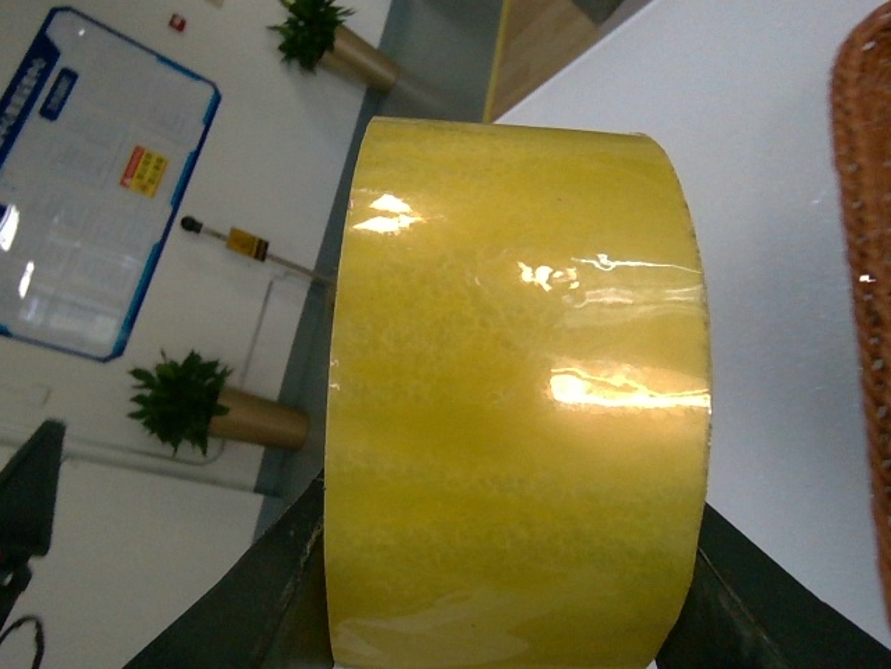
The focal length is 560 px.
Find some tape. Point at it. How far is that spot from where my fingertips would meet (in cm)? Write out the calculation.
Where the fingertips would meet: pixel (488, 465), depth ≈ 10.0 cm
Tape: pixel (515, 377), depth ≈ 6.9 cm
Forward = object depth - fingertip depth = 6.9 - 10.0 = -3.1 cm
Right of the fingertips ≈ 0.1 cm
Down from the fingertips ≈ -1.8 cm
Distance = √(forward² + right² + down²) = √((-3.1)² + 0.1² + (-1.8)²) = 3.6 cm
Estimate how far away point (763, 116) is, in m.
0.424
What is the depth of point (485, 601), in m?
0.072
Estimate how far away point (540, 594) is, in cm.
7.2
